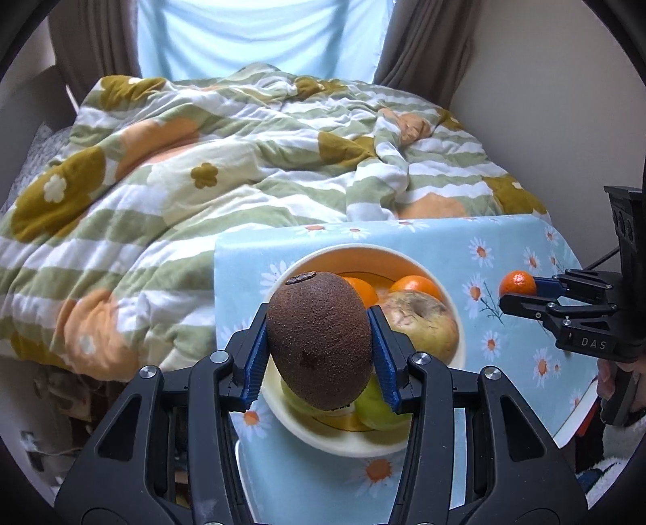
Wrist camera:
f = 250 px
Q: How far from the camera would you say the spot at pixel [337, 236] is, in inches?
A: 11.8 inches
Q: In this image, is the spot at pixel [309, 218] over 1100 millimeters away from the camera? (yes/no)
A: no
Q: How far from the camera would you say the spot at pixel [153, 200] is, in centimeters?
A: 45.2 centimeters
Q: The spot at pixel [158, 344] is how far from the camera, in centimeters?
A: 34.7 centimeters
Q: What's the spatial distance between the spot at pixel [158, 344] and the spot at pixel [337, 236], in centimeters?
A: 36.3 centimeters
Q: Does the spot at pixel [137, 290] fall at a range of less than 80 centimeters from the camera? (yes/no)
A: yes
